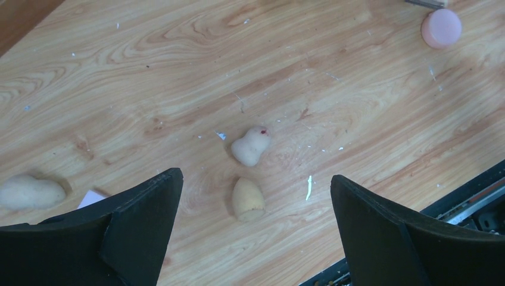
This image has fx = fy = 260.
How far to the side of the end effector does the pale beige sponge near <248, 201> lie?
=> 1.1 cm to the left
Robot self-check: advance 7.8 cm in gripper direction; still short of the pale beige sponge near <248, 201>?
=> nope
